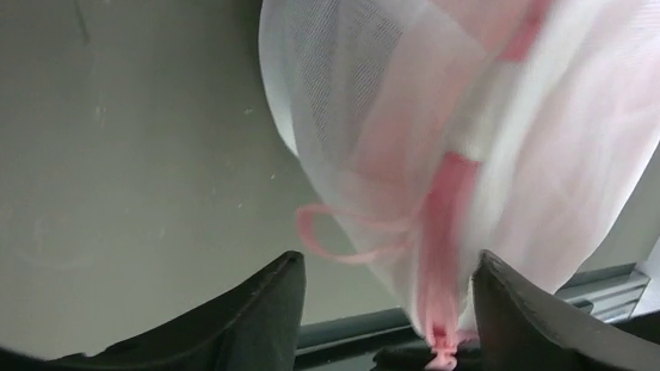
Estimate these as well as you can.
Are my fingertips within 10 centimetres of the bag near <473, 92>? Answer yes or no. Yes
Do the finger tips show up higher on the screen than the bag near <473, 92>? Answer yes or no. No
